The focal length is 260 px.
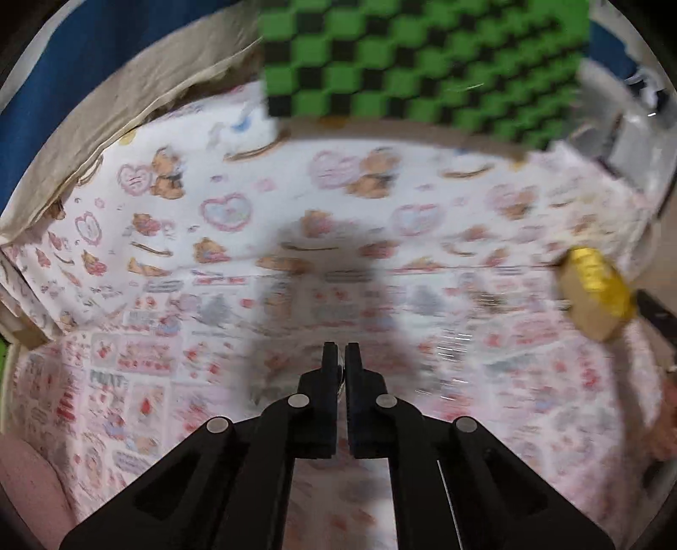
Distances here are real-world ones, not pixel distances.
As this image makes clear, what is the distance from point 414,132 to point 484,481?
0.184 meters

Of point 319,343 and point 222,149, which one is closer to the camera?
point 222,149

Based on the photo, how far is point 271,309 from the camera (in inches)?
9.07

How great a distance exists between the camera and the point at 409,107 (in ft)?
0.377

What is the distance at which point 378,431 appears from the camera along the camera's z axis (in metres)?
0.070

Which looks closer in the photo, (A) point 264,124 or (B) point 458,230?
(A) point 264,124

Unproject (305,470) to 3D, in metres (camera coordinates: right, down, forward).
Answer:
(-0.022, 0.133, 0.148)

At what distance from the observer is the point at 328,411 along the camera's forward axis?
0.255 feet

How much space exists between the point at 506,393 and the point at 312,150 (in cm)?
25.3

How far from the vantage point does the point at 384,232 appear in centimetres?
21.8

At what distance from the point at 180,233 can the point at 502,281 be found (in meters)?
0.341

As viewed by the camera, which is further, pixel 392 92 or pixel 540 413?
pixel 540 413

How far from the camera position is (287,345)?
0.209m

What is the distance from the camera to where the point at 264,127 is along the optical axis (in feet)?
0.451

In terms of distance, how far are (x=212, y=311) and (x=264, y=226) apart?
9.9cm

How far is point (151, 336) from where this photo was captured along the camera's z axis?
206 mm

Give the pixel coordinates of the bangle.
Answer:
(341, 367)

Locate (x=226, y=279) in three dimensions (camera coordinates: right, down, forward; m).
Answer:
(-0.112, -0.003, 0.249)
